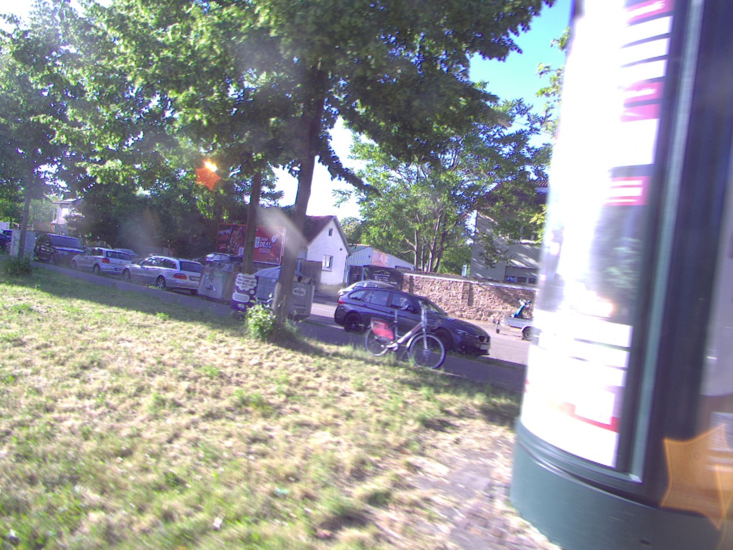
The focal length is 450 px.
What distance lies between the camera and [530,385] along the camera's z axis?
7712 mm

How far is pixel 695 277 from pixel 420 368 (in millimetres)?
5308

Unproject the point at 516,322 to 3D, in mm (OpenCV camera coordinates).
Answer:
(6518, 1974, 19301)

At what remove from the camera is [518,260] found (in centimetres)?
2823

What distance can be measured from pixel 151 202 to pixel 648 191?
38.3m

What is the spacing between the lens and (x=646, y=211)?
2516mm

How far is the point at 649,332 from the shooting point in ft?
8.09

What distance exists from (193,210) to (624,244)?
3460cm

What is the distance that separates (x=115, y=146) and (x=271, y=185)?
92.2 ft

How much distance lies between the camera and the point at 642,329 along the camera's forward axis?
2467 millimetres

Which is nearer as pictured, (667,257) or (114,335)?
(667,257)

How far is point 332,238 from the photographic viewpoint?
3672 cm

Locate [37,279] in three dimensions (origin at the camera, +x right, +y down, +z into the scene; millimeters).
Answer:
(-9516, 131, 13488)

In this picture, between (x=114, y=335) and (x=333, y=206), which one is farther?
(x=333, y=206)

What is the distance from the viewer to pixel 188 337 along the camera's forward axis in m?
7.77

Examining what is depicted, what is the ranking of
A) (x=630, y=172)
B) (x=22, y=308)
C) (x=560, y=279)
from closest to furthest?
1. (x=630, y=172)
2. (x=560, y=279)
3. (x=22, y=308)

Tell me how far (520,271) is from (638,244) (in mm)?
27011

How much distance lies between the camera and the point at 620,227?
101 inches

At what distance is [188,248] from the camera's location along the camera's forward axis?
40.1 meters

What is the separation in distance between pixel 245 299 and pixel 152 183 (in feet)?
10.1

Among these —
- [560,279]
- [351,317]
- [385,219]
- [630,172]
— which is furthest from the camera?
[385,219]

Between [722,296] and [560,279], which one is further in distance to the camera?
[560,279]

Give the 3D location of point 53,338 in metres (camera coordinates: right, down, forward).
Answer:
(-4.24, 0.84, 6.29)
